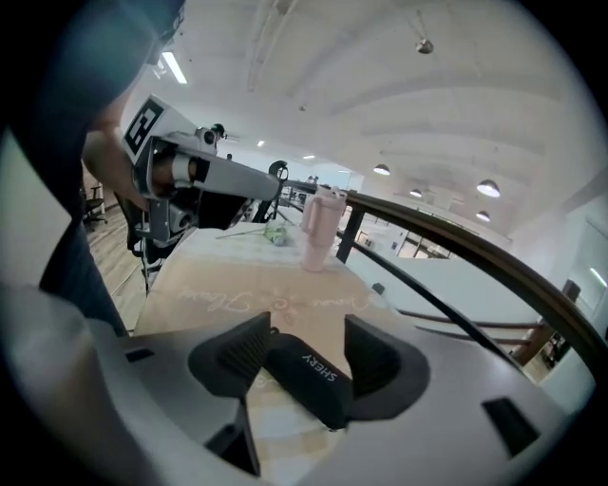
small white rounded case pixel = not in view
measured depth of pixel column 290, row 275 (m) = 0.414
measured depth of pixel column 199, row 284 (m) = 0.282
pixel of the case = column 309, row 376
